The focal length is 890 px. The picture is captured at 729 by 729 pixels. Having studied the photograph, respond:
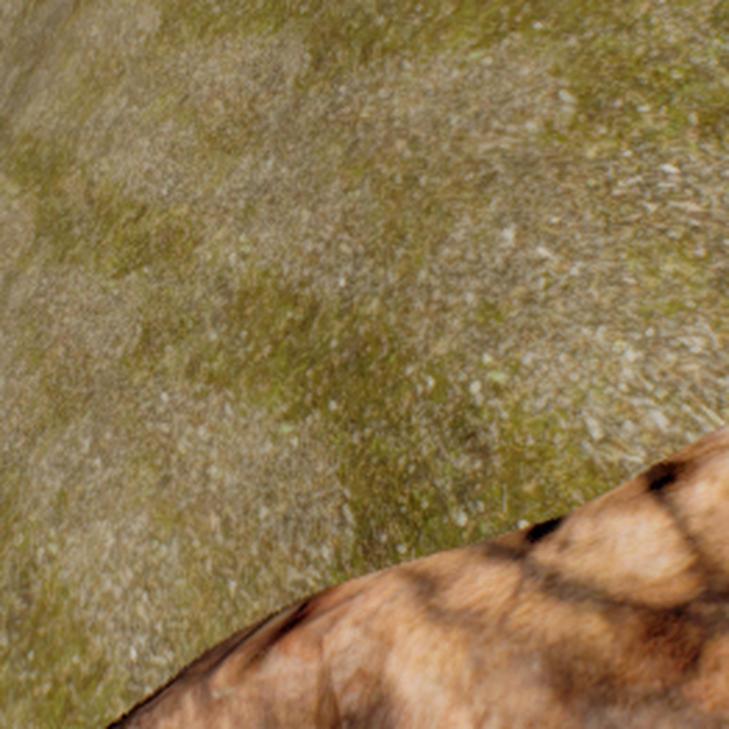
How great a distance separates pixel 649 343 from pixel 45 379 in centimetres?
598

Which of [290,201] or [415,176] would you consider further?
[290,201]

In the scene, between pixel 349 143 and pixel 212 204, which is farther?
pixel 212 204

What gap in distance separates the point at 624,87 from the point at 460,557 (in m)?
3.16

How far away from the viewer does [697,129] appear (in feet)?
18.6

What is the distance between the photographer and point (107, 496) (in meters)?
7.44

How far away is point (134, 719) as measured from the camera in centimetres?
561

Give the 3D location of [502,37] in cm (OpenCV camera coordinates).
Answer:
(99, -247, 673)

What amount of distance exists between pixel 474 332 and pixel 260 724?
2.57m

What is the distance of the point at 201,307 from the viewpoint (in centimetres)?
786

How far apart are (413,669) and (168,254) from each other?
522cm

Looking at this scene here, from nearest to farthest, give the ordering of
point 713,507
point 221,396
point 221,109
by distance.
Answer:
1. point 713,507
2. point 221,396
3. point 221,109

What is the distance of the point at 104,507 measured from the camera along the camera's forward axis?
24.3ft

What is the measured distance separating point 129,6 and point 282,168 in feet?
15.8

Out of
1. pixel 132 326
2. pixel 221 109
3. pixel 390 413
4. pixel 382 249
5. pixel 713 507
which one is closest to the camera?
pixel 713 507

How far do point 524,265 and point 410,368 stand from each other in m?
0.98

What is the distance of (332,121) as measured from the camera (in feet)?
25.1

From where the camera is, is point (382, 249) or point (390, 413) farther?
point (382, 249)

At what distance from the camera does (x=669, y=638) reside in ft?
11.4

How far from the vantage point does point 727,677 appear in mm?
3184

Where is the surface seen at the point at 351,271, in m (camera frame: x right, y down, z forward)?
(-0.14, -0.72, 6.74)

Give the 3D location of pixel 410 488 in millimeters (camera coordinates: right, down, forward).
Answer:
(219, 719, 5769)

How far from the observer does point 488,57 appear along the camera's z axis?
6722 mm
